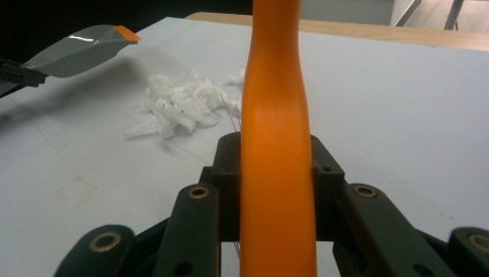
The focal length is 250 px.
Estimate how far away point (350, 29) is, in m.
0.445
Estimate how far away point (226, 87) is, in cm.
34.8
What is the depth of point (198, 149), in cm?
26.8
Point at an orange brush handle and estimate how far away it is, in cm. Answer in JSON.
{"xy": [277, 239], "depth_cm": 6.9}
